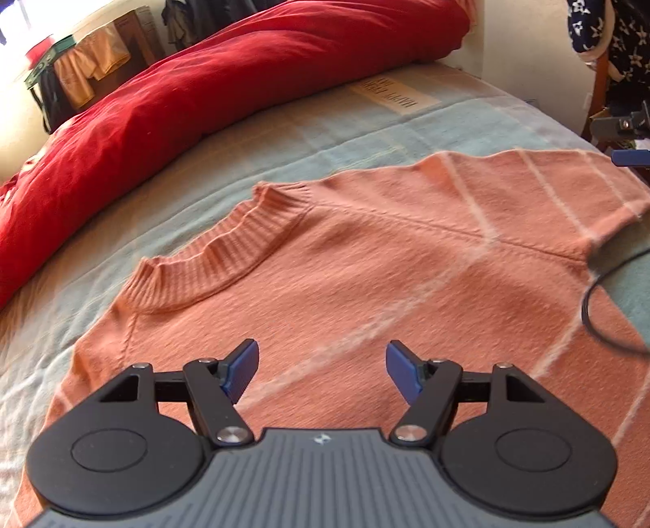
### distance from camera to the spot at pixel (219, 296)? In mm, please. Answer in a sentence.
The spot at pixel (219, 296) appears at a camera distance of 221 mm.

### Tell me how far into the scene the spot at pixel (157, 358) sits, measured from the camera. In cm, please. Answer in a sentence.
The distance between the lens and the spot at pixel (157, 358) is 20.3 cm.

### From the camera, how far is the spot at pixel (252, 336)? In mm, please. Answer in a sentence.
The z-distance from the camera to the spot at pixel (252, 336) is 198 mm.

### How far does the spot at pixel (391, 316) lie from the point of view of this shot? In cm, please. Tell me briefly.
The depth of the spot at pixel (391, 316) is 18.9 cm.

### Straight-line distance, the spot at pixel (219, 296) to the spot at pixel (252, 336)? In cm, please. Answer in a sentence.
The distance of the spot at pixel (219, 296) from the spot at pixel (252, 336) is about 4.6 cm.

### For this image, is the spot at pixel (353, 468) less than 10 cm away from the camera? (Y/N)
Y

